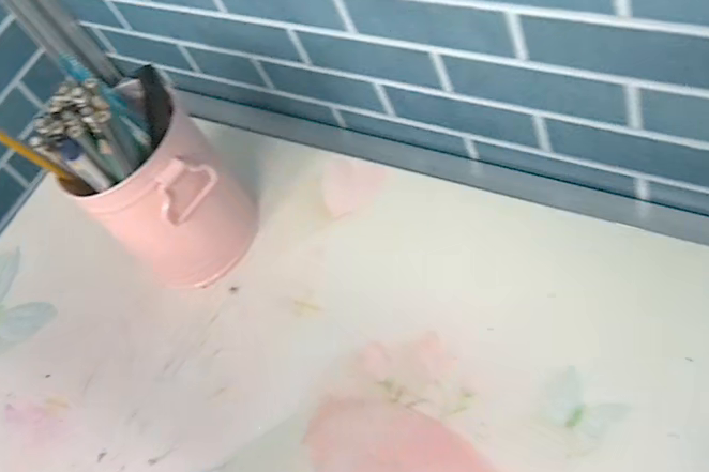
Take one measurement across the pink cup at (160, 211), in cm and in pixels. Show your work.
Actual span ~ 8.7 cm
Opposite edges: (124, 247), (219, 155)
Span in the image = sqrt((219 - 124)**2 + (247 - 155)**2) = 132 px
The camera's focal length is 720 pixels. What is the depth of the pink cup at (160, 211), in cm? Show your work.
Depth = focal length * actual span / span in the image = 720 * 8.7 / 132 = 47.5 cm
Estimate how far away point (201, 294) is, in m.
0.534
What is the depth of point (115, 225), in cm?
48.0
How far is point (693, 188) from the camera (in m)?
0.441
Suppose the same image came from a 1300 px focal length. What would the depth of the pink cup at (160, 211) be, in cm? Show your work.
Depth = focal length * actual span / span in the image = 1300 * 8.7 / 132 = 85.7 cm
